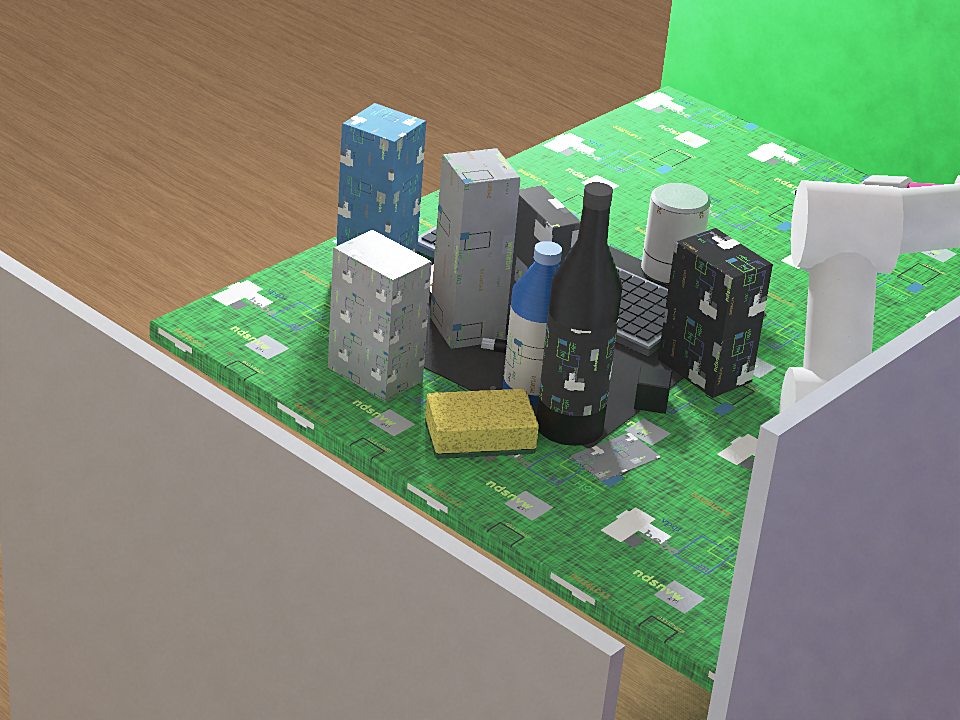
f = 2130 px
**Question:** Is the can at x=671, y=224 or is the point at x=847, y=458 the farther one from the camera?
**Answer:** The can at x=671, y=224 is further.

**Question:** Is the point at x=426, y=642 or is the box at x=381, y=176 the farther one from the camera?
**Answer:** The box at x=381, y=176 is further.

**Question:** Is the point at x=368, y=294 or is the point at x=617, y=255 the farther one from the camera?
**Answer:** The point at x=617, y=255 is further.

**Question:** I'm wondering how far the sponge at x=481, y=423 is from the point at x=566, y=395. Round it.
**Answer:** Best guess: 0.1 metres.

